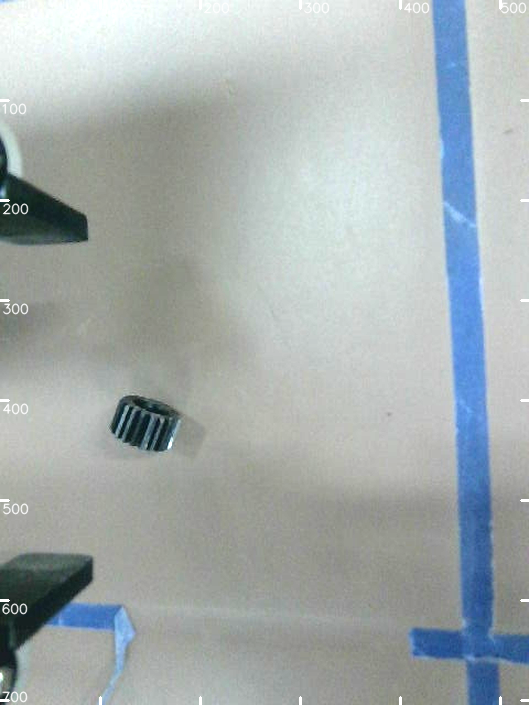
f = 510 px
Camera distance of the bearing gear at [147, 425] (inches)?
7.1 inches

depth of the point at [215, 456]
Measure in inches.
7.3 inches

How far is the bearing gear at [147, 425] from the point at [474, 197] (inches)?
5.2 inches

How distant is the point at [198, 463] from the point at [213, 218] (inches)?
3.5 inches

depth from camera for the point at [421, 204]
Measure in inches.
6.6 inches

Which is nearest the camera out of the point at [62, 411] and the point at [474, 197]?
the point at [474, 197]

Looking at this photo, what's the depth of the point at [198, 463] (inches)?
7.3 inches

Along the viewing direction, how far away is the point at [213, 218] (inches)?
7.2 inches

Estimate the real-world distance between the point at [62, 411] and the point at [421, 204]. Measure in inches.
5.9 inches

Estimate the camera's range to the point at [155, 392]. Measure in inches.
7.4 inches

